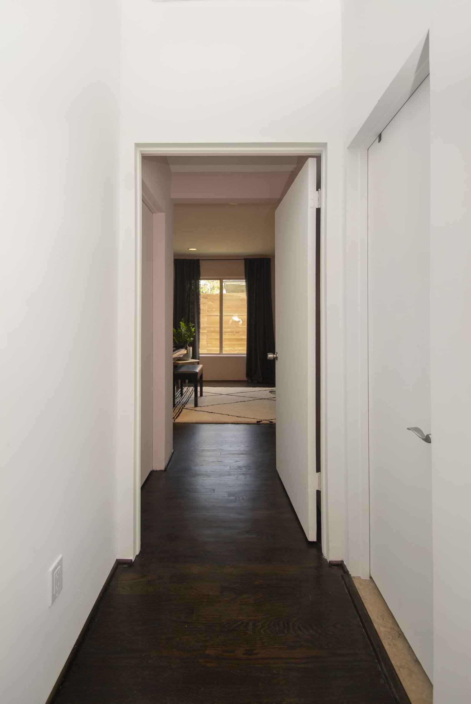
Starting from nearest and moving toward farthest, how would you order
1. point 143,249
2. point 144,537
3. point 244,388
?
point 144,537, point 143,249, point 244,388

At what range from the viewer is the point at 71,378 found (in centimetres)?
136

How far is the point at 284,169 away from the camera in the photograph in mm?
3693

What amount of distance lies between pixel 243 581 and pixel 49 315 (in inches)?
56.6

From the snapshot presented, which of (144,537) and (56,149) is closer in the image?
(56,149)

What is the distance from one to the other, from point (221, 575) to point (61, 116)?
1.94 metres

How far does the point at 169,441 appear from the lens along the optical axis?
3484 millimetres

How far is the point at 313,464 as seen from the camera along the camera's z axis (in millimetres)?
2117

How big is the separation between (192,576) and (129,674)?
54 centimetres

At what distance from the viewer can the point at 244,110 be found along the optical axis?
189cm

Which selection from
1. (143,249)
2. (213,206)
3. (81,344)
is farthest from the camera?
(213,206)

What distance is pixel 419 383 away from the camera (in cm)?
133

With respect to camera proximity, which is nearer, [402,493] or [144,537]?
[402,493]

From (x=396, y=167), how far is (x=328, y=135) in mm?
567

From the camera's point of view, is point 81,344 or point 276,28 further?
point 276,28

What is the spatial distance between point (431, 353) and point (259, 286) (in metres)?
7.36

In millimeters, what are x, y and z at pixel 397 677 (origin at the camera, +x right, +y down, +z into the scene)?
(527, 1058, 1288)

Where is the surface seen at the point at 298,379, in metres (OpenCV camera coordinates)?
(0.37, 0.16, 2.32)

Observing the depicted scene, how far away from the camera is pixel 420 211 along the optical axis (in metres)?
1.30

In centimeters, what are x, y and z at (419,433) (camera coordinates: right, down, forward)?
(58, 26, 126)

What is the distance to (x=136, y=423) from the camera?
197cm

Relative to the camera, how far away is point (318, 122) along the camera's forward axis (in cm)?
190

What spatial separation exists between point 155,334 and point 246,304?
5.59 meters
